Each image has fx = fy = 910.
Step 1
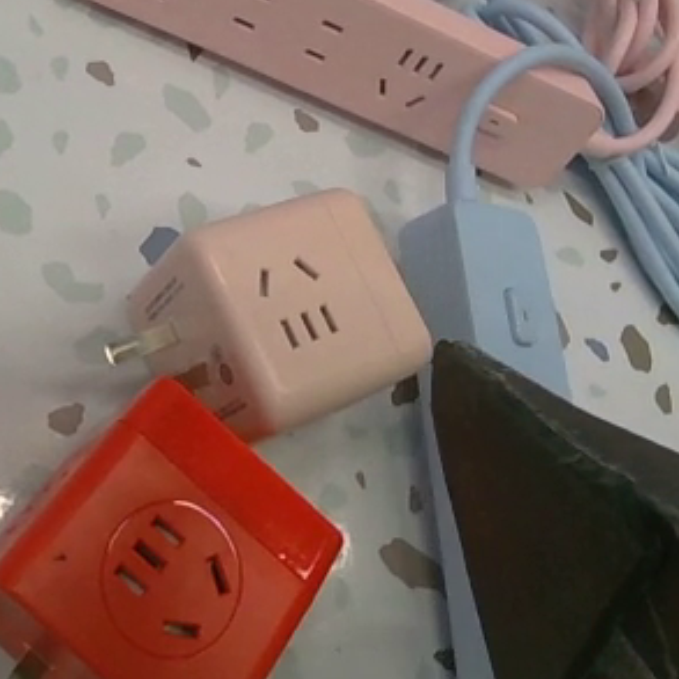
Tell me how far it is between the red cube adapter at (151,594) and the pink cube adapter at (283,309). around 76mm
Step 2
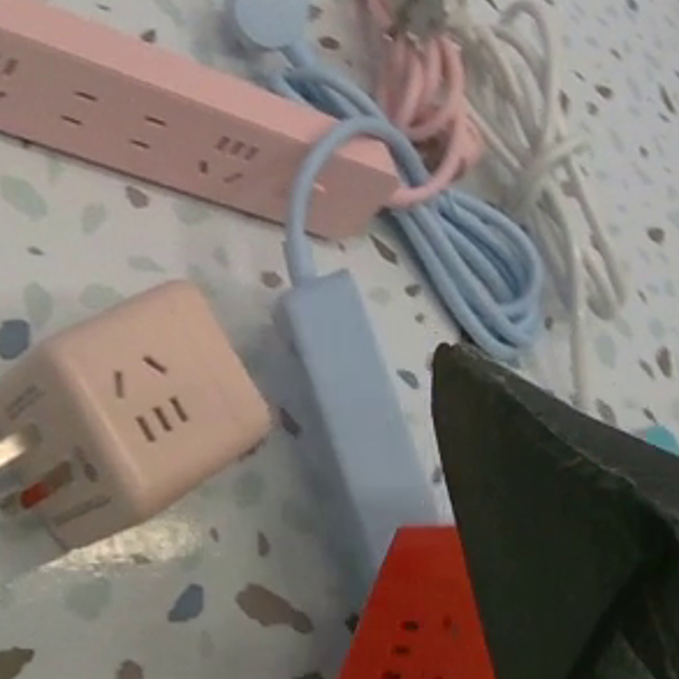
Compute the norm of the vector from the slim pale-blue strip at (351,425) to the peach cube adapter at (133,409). around 92mm
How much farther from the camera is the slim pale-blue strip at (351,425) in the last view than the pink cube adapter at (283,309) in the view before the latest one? 78mm
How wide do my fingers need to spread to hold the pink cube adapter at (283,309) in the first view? around 75mm
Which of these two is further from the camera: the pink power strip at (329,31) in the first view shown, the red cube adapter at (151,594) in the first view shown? the pink power strip
